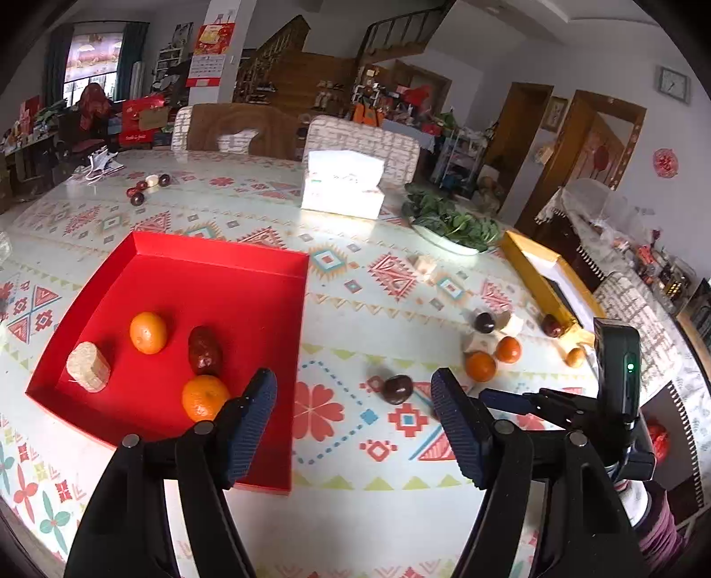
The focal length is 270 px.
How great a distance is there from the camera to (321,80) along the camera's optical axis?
2.881 m

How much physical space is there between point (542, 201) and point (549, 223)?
0.939 m

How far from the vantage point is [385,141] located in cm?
85.6

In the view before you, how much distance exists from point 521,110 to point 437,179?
172.8cm

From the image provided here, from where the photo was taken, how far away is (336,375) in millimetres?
235

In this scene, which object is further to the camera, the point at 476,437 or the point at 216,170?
the point at 216,170

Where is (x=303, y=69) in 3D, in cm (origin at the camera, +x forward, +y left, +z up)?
(284.2, 72.9, 330.8)

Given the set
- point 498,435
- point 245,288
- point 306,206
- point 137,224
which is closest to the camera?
point 498,435

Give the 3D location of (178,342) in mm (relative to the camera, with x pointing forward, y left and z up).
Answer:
(206, 157, -38)

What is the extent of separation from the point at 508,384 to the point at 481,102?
505.8 cm

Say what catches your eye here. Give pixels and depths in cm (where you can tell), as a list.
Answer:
- desk (378, 285): 34.6 cm
- wrinkled dark-red date (205, 350): 18.4 cm
- shallow red tray (213, 285): 26.7 cm
- smooth dark plum (397, 389): 21.5 cm
- pale cylindrical block (88, 367)

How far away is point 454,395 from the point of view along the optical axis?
0.091 m

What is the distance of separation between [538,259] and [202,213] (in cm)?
77.4

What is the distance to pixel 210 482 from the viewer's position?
0.164 feet

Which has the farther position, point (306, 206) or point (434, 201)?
point (434, 201)

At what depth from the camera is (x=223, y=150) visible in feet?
2.506

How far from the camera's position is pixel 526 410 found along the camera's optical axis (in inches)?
7.85

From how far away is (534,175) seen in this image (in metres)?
2.272
